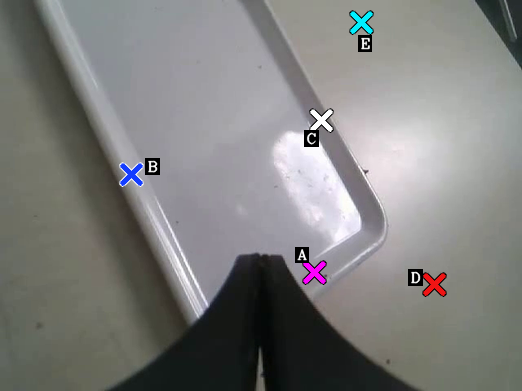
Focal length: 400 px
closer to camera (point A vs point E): Point A.
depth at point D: 34.5 cm.
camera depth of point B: 21.9 cm.
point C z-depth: 34.4 cm.
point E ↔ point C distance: 19.5 cm.
